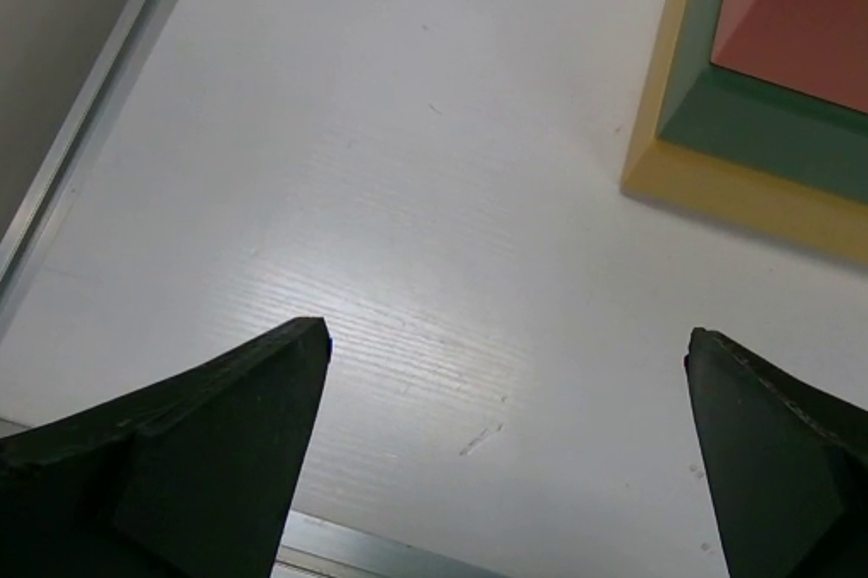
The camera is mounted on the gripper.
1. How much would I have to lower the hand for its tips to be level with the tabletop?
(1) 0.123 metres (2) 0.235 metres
2
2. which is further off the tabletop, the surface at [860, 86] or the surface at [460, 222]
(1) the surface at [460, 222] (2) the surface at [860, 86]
2
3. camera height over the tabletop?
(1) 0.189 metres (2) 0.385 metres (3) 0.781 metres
2
